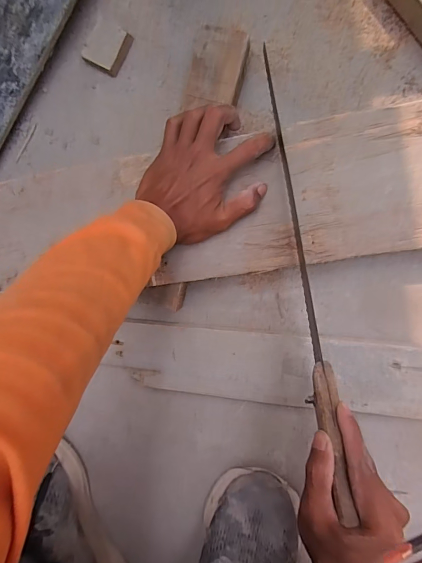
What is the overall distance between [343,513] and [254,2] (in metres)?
0.525

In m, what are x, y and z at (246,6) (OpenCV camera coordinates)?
(0.041, -0.319, 0.403)

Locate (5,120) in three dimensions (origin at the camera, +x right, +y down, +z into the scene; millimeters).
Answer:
(-251, -196, 424)

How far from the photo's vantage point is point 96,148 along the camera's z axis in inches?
17.34

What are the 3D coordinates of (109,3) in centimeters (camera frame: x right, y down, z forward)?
(-12.3, -33.5, 41.9)

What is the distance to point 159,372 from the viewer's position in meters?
0.430

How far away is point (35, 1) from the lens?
1.297 feet

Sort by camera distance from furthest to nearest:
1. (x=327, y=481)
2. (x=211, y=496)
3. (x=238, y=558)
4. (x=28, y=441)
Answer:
(x=211, y=496) > (x=238, y=558) > (x=327, y=481) > (x=28, y=441)

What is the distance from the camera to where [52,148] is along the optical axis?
444 mm

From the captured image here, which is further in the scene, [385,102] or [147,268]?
[385,102]

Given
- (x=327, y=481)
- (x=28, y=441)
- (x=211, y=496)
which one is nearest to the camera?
(x=28, y=441)

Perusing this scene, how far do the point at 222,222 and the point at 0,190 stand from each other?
0.270 meters

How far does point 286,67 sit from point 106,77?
218mm

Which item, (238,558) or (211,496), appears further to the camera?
(211,496)

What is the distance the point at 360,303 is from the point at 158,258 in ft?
0.827

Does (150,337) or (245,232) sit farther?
(150,337)

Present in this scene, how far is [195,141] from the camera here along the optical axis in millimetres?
344

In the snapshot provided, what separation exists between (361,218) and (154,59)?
308mm

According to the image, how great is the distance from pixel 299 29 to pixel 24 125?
14.01 inches

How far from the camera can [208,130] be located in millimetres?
336

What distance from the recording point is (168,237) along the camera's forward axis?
0.332m

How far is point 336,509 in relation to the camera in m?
0.281

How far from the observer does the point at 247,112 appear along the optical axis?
0.413 m
